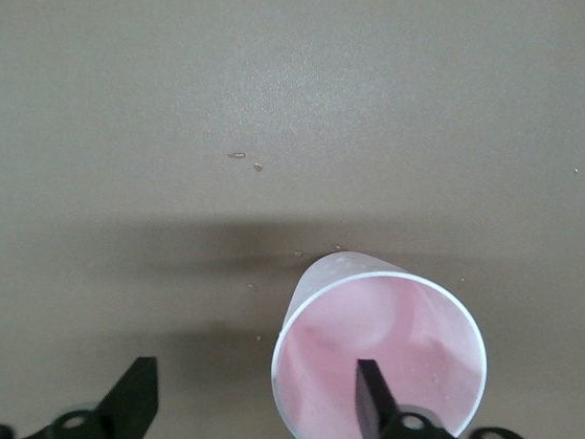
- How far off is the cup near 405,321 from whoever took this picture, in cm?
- 21.2 centimeters
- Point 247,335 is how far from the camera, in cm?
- 22.7 centimeters
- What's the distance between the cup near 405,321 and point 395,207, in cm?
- 6.0 centimeters
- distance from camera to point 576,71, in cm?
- 21.6 centimeters
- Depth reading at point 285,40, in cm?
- 21.0 centimeters
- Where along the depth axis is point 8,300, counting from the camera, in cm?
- 22.1 centimeters
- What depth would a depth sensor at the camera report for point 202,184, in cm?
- 21.7 centimeters
